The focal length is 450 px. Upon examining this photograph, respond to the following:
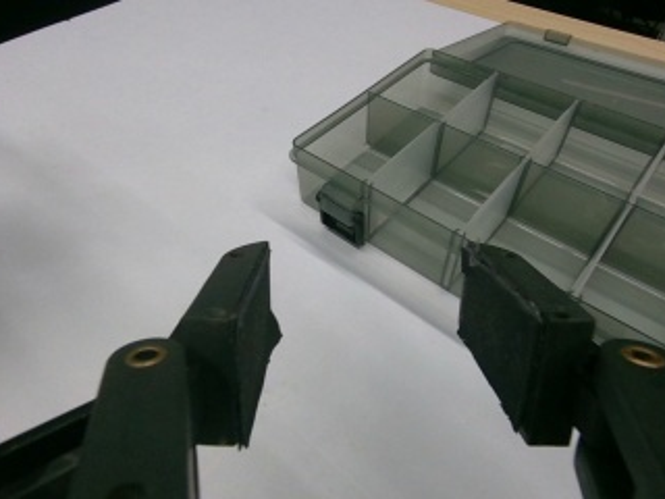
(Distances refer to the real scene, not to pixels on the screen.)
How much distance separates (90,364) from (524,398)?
18.7 centimetres

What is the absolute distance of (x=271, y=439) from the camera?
0.17 metres

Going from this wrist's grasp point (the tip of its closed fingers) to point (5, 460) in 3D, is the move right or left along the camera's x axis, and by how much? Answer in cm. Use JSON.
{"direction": "left", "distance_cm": 5.0}

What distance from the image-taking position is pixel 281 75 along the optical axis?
0.35m

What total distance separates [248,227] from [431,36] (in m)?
0.26

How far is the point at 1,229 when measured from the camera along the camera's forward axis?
0.820 ft

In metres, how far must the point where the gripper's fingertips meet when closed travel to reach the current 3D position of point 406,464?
0.10

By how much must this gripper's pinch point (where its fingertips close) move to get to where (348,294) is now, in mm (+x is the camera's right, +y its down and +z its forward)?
(-1, 15, 106)

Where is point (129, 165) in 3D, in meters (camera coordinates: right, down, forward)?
(-0.128, -0.053, 0.283)

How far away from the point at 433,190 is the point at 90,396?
199 millimetres

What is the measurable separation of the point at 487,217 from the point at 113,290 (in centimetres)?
18.3

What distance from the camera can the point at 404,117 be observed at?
0.819ft

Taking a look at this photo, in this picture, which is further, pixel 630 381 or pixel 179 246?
pixel 179 246

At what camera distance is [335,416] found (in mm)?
180

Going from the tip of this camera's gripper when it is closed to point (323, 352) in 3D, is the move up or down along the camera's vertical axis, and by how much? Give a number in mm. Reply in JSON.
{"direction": "down", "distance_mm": 39}

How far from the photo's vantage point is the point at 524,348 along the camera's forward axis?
74 millimetres

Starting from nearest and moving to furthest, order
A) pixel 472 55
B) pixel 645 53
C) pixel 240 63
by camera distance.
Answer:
pixel 472 55 < pixel 240 63 < pixel 645 53

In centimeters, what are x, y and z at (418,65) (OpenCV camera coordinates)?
(5.5, -11.7, 28.7)

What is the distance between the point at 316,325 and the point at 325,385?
29mm

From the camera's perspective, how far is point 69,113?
322 mm

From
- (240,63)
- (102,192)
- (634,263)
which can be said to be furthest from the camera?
(240,63)

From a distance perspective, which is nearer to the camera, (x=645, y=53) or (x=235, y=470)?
(x=235, y=470)

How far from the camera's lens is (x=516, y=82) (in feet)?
0.86

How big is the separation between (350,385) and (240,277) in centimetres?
12.2

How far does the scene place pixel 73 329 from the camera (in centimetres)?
20.8

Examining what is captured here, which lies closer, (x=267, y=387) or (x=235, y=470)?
(x=235, y=470)

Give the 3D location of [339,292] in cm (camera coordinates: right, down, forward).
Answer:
(0.3, 2.1, 21.9)
